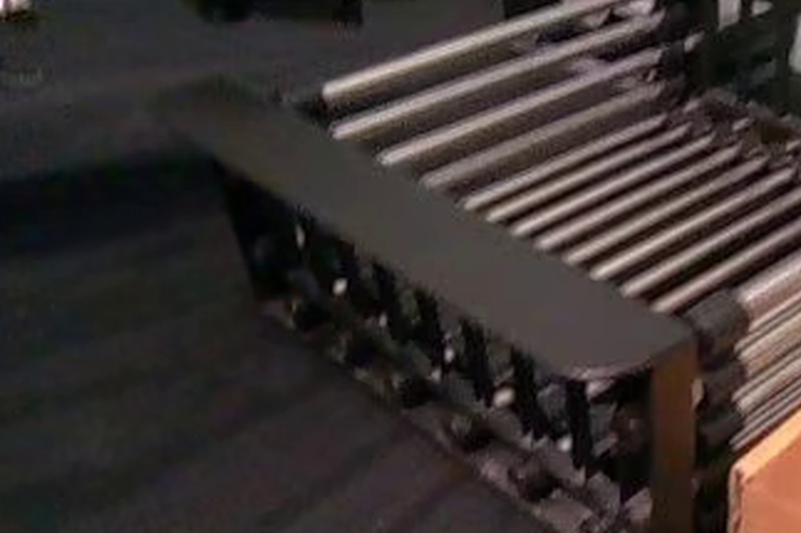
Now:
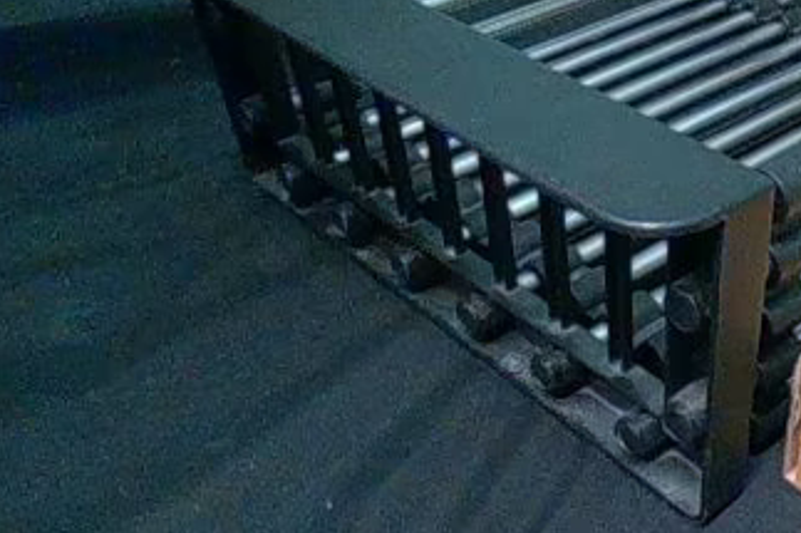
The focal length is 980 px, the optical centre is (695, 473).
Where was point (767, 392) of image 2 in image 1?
[708, 496]
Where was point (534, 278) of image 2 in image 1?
[510, 395]
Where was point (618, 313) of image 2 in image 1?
[578, 429]
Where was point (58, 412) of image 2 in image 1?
[92, 524]
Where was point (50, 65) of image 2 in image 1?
[80, 204]
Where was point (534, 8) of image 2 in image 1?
[520, 142]
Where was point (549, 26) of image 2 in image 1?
[534, 153]
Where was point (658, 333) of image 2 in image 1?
[612, 447]
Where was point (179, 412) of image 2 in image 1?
[198, 522]
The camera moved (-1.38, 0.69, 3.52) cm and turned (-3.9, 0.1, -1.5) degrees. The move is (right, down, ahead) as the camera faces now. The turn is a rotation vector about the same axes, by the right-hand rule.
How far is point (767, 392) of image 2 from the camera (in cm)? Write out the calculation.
In image 1: (708, 496)
Lens distortion: small
With the camera's turn undone = (708, 496) rotated by (3.9, -0.1, 1.5) degrees = (707, 430)
Shift in x = 707 - 767 = -60 px
Pixels from centre = 707 - 695 = 12 px
Depth = (focal length · move right - pixels from centre · move ahead) / shift = (980 · (-1.38) - 12 · 3.52) / (-60) = (-1352.4 - 42.24) / (-60) = -1394.64 / (-60) = 23.2 cm
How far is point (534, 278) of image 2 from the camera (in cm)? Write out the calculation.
In image 1: (510, 395)
Lens distortion: small
With the camera's turn undone = (510, 395) rotated by (3.9, -0.1, 1.5) degrees = (510, 322)
Shift in y = 322 - 278 = 44 px
Pixels from centre = 322 - 473 = -151 px
Depth = (focal length · move down - pixels from centre · move ahead) / shift = (980 · 0.69 - (-151) · 3.52) / 44 = (676.2 - (-531.52)) / 44 = 1207.72 / 44 = 27.4 cm
